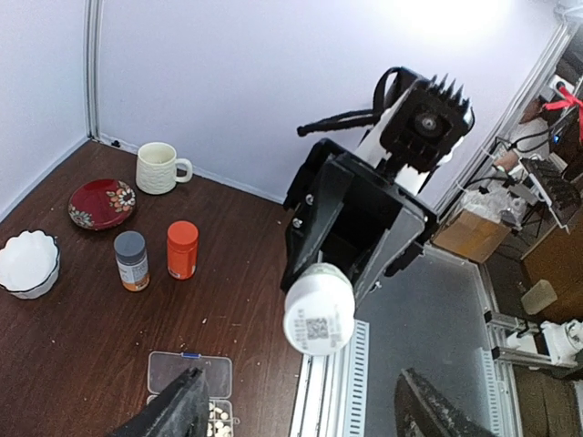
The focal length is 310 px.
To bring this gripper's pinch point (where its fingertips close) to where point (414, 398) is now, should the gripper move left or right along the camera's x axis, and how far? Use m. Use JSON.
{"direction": "right", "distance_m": 0.032}

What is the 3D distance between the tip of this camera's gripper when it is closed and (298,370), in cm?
44.3

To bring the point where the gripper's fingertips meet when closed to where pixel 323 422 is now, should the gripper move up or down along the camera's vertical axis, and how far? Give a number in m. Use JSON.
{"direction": "down", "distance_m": 0.268}

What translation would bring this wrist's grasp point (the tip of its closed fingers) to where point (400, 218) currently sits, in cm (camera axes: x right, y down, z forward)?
(5.8, -5.8, 8.0)

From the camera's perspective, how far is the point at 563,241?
2.09 m

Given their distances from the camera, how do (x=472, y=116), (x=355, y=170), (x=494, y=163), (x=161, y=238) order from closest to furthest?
(x=472, y=116) → (x=355, y=170) → (x=161, y=238) → (x=494, y=163)

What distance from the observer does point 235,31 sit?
0.56 metres

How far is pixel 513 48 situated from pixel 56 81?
104.7 centimetres

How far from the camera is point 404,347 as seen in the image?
58.6 centimetres

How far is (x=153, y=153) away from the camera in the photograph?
2.124 feet

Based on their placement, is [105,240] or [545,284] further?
[545,284]

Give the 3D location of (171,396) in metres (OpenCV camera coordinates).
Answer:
(-0.036, 0.047, 0.071)

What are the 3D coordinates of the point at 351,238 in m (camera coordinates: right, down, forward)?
(0.036, 0.008, 0.214)

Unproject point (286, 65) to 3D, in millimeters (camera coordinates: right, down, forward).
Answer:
(-29, -350, 599)

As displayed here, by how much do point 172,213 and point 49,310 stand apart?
0.34 m

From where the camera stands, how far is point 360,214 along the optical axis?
19.9cm

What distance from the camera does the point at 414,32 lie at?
0.51 metres

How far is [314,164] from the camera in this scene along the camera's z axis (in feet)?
0.68

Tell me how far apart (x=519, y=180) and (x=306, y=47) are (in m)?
0.61

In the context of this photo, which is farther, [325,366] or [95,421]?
[325,366]

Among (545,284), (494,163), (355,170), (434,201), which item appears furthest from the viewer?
(545,284)

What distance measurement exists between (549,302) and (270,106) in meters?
2.62

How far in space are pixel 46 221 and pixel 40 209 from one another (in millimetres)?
45

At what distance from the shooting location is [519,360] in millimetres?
631

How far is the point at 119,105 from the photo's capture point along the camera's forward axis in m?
0.71

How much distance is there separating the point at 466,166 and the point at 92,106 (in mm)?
1025
